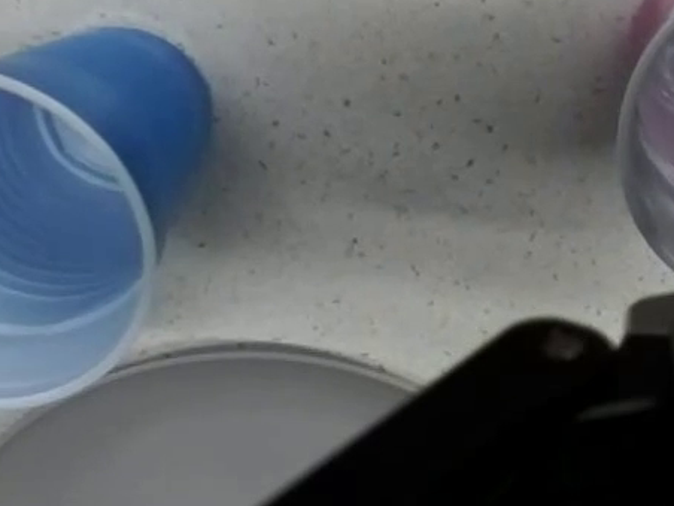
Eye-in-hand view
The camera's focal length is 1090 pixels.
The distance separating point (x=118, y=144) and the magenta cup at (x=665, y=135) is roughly 5.3 inches.
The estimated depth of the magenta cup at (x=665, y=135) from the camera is 10.0 inches.
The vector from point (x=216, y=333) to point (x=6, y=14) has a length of 5.3 inches.
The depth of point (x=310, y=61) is 15.1 inches.
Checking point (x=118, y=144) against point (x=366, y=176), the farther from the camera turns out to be point (x=366, y=176).
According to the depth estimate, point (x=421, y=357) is 16.6 inches from the camera.
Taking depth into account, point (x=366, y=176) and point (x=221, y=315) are 3.1 inches apart.
